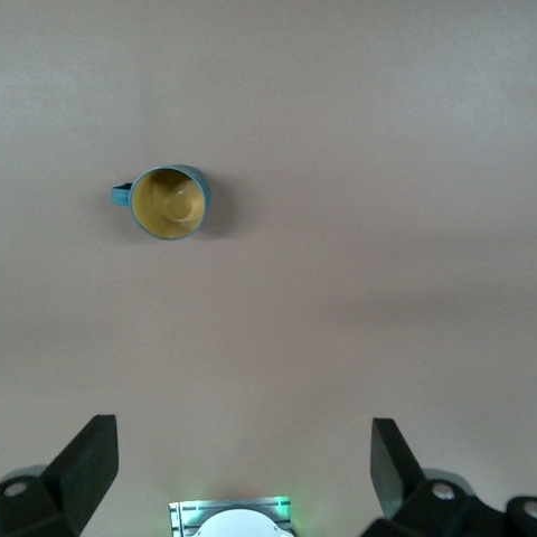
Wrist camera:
**Question:** Compute the lateral displacement of the cup from the center of the fingertips. Answer in centimetres.
**Answer:** 12.6 cm to the left

**Question:** What up/down adjustment of the end effector, in its own frame, centers it on the cup (centimetres)?
**Answer:** 10.6 cm up

**Question:** How much more must the gripper move forward for its fingers to be level with the cup (centimetres)?
**Answer:** 41.3 cm

